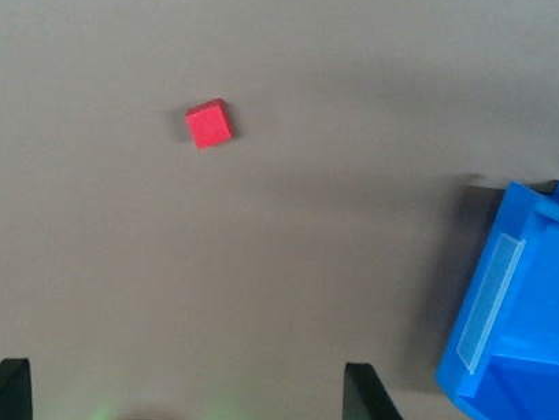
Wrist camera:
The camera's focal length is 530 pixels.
### What is the distance between the camera and the surface at (441, 4) (centimetres)? Format: JSON
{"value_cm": 49.4}

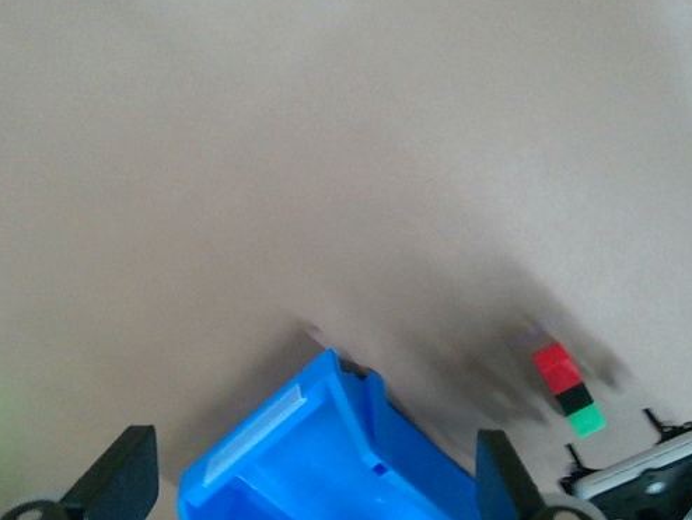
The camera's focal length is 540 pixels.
### What is the distance between the camera and the surface at (83, 390) (centimetres)? Format: JSON
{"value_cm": 64.2}

